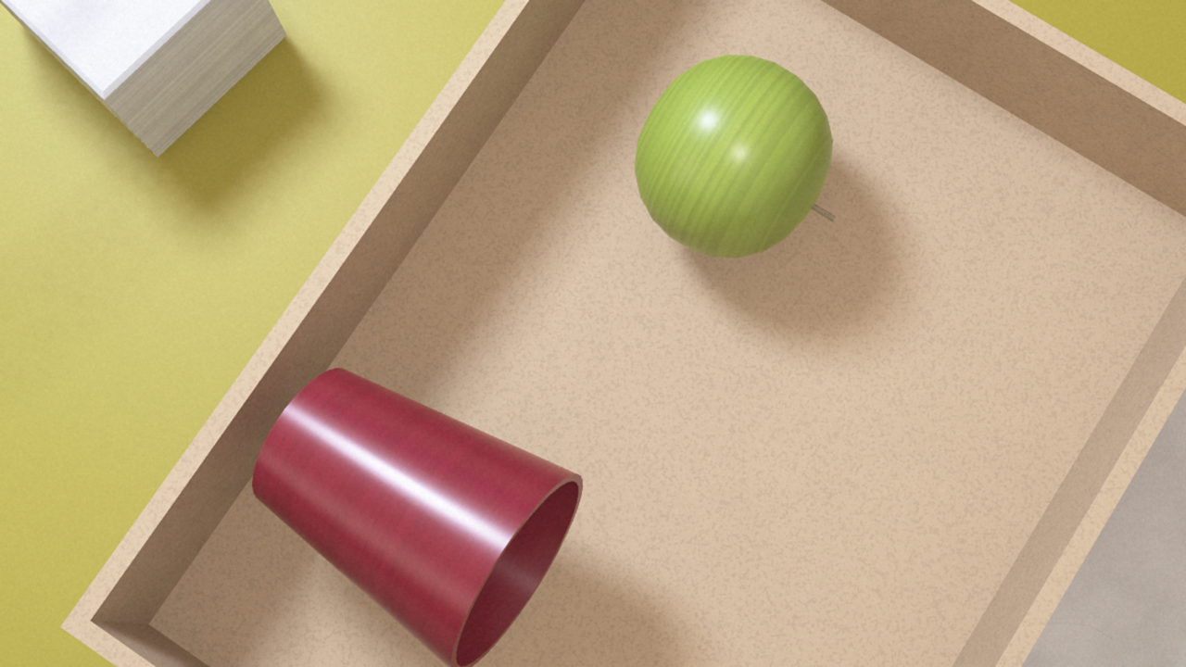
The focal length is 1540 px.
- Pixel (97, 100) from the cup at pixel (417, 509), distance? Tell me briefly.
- Roughly 0.272m.
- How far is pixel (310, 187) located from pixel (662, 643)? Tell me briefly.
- Around 0.249m.
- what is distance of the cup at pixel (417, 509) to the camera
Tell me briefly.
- Somewhere near 0.540m.
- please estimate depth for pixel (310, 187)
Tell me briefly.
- Somewhere near 0.676m.
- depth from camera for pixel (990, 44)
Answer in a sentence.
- That's 0.630m.
